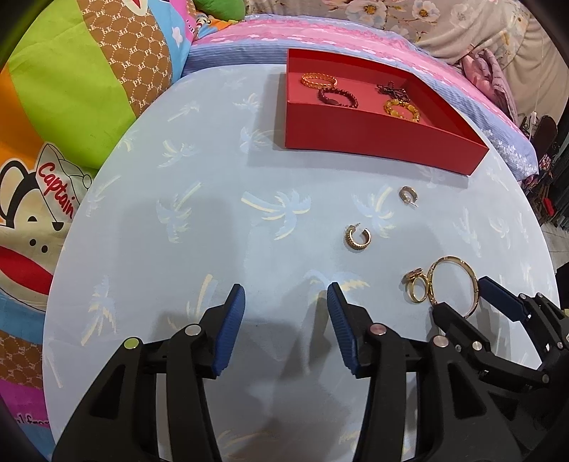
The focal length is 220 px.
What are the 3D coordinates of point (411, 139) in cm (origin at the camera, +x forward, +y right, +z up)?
(17.0, 12.1, 8.7)

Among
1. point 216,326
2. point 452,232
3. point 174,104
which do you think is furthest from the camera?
point 174,104

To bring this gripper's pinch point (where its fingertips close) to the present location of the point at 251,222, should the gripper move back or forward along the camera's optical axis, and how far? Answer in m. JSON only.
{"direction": "forward", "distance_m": 0.023}

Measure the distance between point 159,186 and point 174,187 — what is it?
17 mm

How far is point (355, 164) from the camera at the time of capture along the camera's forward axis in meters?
0.189

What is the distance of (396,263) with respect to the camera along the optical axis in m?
0.142

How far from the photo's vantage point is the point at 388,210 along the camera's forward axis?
0.543ft

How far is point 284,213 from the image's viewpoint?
0.159m

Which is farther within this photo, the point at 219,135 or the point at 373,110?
the point at 373,110

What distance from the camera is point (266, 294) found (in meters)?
0.128

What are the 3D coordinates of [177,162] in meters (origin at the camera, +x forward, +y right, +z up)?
(0.182, -0.102, 0.064)

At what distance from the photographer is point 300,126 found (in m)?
0.170

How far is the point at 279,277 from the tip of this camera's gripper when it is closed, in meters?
0.007

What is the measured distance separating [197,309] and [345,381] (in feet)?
0.324

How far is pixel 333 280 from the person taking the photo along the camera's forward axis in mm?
135

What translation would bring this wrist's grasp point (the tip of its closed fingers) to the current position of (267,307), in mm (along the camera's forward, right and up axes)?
(-6, -10, -11)

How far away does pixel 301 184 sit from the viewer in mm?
174

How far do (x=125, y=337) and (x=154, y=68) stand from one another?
0.382m

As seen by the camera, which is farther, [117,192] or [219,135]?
[219,135]

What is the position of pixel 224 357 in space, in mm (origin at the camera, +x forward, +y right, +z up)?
(74, -24, -50)

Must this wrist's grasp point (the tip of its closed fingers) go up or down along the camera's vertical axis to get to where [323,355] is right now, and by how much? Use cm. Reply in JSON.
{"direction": "down", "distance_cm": 3.8}

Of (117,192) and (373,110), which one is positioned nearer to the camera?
(117,192)

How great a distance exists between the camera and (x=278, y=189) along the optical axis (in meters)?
0.170

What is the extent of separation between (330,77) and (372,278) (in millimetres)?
327

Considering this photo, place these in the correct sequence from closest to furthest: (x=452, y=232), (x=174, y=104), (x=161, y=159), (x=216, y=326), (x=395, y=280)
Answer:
(x=216, y=326) < (x=395, y=280) < (x=452, y=232) < (x=161, y=159) < (x=174, y=104)

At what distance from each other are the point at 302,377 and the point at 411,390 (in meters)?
0.075

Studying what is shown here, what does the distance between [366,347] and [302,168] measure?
0.150m
